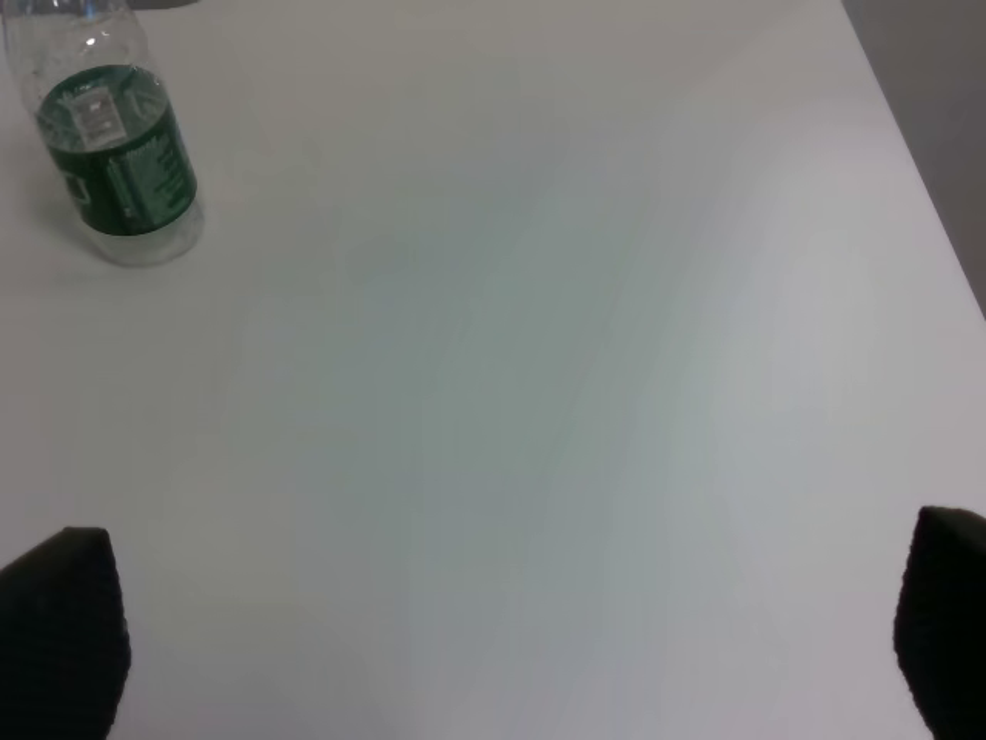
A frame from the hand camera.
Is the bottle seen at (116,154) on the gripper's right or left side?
left
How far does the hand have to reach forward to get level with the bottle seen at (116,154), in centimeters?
29.2
